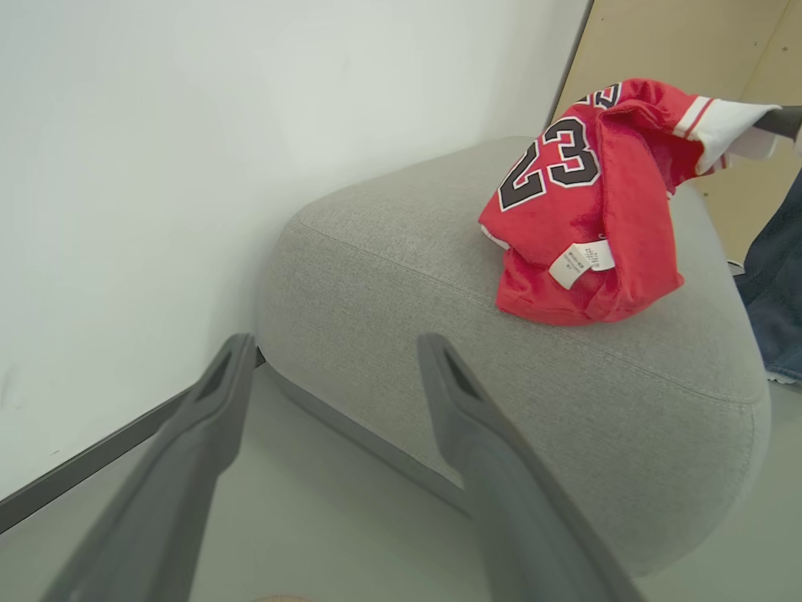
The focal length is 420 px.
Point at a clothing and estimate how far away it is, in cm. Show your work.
Pixel: (590, 206)
Endpoints: (528, 319), (692, 94)
Size in pixels = √((692 - 528)² + (319 - 94)²) = 278 px
True size ≈ 22.9 cm
Depth = focal length · true size / size in pixels = 420 · 22.9 / 278 = 34.6 cm
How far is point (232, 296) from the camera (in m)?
0.606
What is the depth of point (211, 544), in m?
0.476
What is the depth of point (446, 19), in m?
0.717
